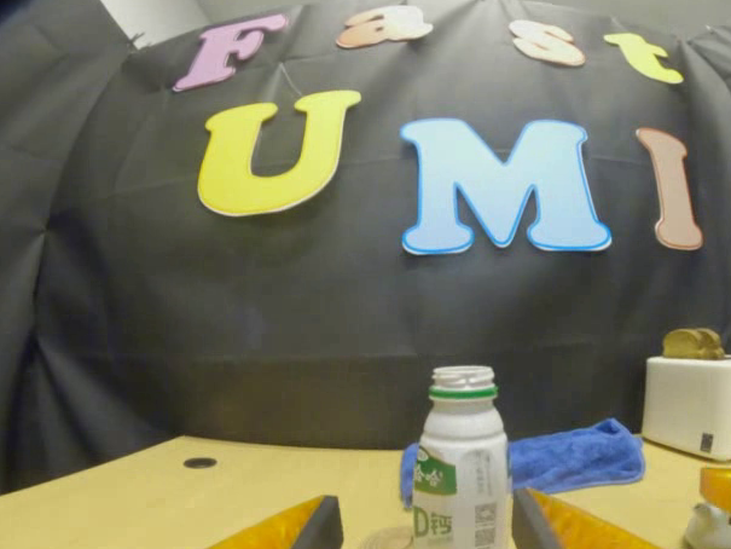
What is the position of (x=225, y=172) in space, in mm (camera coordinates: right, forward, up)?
(-274, 687, 230)

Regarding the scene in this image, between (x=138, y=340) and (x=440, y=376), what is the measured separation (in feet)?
2.198

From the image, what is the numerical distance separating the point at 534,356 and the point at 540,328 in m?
0.053

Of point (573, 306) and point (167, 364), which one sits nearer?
point (573, 306)

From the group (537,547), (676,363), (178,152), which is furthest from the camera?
(178,152)

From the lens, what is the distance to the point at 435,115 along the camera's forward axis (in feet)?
2.172

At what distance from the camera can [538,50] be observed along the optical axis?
2.254 ft

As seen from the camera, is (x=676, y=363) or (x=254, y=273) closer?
(x=676, y=363)

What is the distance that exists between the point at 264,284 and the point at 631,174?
732mm

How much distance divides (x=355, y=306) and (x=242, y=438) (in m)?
0.339

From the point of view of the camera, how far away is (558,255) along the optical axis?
0.581 meters

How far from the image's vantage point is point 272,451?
1.838 feet

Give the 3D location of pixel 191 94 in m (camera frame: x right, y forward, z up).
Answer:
(-0.427, 0.757, 0.502)

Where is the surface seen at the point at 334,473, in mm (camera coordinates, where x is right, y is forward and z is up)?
(-52, 464, -309)

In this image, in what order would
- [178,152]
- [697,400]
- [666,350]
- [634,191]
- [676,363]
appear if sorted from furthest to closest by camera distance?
[178,152]
[634,191]
[666,350]
[676,363]
[697,400]

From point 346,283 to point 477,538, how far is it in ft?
1.612

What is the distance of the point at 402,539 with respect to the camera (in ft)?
0.874

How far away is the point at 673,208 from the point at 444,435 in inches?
29.68

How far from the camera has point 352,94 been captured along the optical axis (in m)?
0.693

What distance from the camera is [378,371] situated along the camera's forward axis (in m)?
0.585

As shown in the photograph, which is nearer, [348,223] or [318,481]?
[318,481]

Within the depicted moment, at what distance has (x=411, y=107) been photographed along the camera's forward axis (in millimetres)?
672

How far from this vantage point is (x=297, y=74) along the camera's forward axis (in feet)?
2.389
